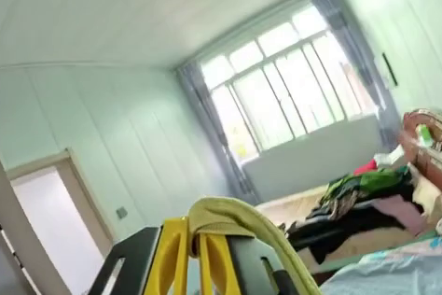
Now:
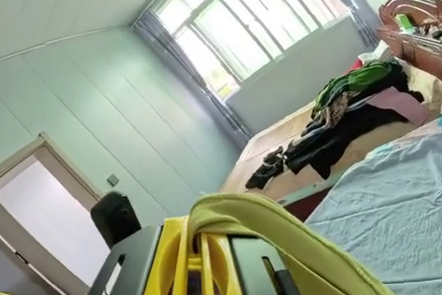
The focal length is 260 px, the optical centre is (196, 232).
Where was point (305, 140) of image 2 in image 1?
[308, 224]
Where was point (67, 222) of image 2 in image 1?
[69, 240]
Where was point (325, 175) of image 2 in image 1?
[320, 261]
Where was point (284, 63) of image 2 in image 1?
[305, 144]
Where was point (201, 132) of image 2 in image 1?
[213, 188]
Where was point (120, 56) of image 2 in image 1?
[158, 96]
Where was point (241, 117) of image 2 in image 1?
[253, 183]
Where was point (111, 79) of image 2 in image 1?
[145, 117]
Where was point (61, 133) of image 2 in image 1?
[85, 153]
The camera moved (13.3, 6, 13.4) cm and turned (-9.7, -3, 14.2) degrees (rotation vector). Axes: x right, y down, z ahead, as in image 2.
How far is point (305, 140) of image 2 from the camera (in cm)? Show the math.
Match in image 1: (308, 224)
Lens distortion: too large to triangulate
Estimated depth ≈ 192.7 cm
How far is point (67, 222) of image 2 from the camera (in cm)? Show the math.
Match in image 1: (69, 240)
Lens distortion: too large to triangulate
Estimated depth ≈ 255.7 cm
